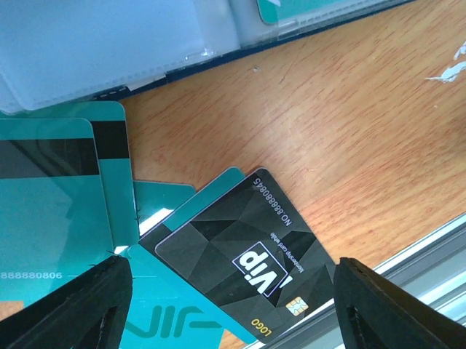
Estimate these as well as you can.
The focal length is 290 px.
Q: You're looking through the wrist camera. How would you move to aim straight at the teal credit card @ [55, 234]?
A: Aiming the tool tip at the teal credit card @ [55, 234] without moving forward requires 6.3 centimeters left and 0.8 centimeters up.
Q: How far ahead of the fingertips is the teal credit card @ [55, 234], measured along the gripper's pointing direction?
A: Only counting the approach direction, the teal credit card @ [55, 234] is forward of the fingertip plane by 0.9 centimeters.
